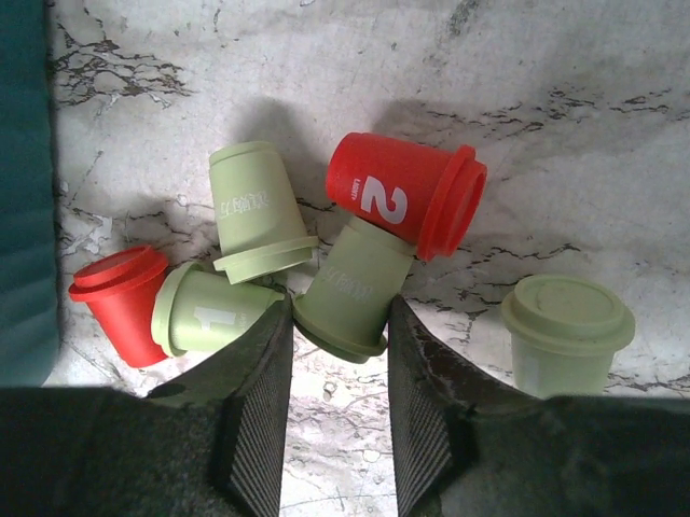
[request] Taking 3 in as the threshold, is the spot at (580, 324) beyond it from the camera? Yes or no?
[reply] Yes.
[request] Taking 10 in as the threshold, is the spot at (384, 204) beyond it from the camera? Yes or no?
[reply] No.
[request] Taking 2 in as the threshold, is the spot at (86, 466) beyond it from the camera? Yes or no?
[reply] No.
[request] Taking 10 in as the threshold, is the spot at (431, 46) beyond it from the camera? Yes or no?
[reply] No.
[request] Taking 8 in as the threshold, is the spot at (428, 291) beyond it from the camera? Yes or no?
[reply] No.
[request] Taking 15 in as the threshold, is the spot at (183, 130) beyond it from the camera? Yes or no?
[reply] No.
